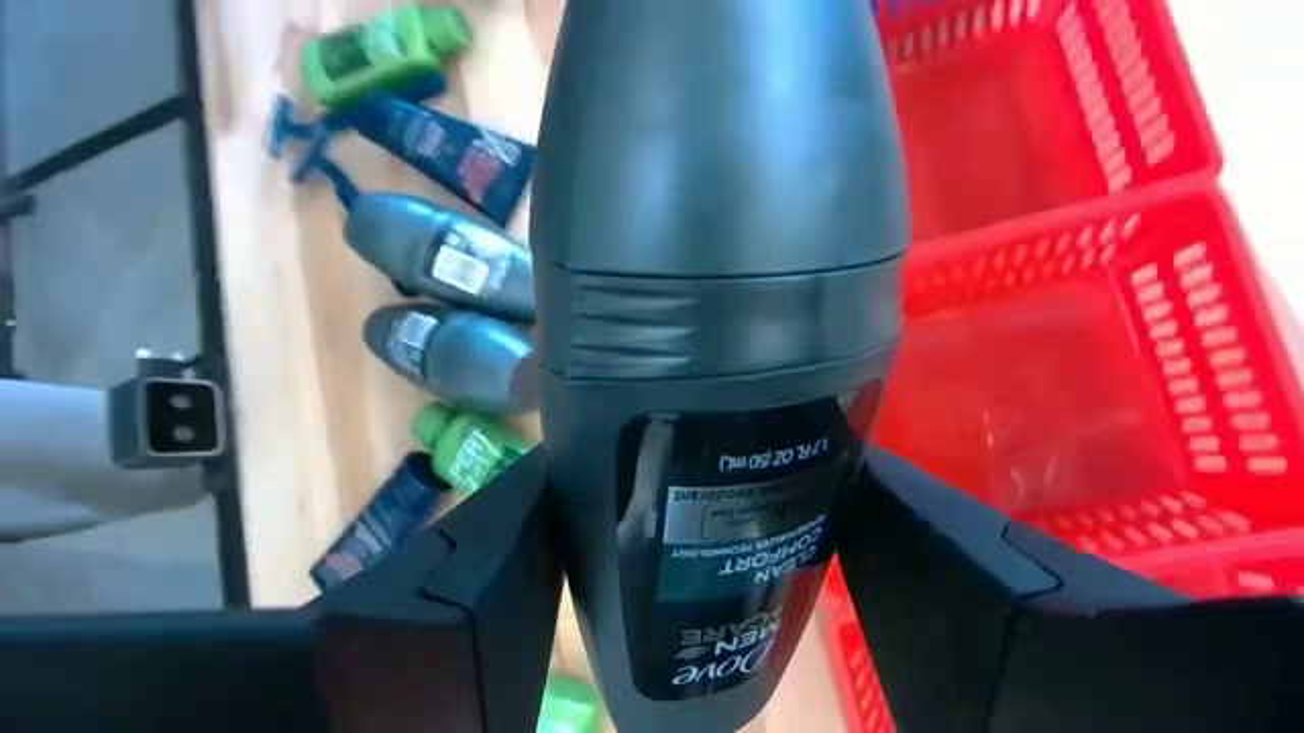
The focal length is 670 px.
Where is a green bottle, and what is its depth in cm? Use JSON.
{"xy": [473, 444], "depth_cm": 31.1}
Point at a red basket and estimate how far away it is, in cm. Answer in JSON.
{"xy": [1048, 100], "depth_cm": 27.5}
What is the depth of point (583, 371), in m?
0.073
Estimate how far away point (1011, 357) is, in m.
0.267
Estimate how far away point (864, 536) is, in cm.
8.9
